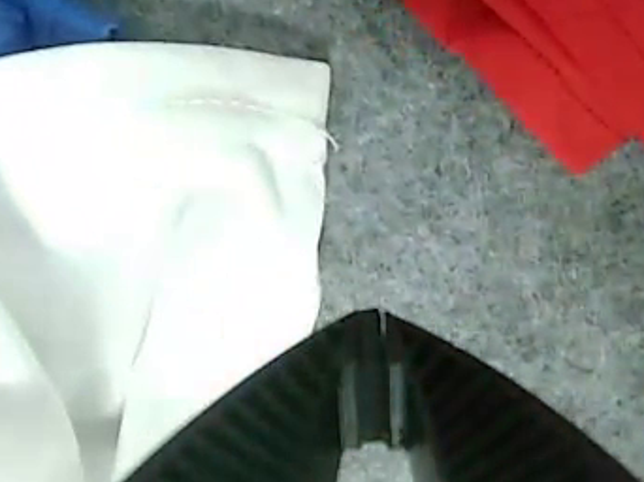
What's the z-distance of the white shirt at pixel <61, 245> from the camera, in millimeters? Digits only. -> 176
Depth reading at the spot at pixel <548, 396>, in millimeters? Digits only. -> 201
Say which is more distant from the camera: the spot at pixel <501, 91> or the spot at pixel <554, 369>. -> spot at pixel <554, 369>
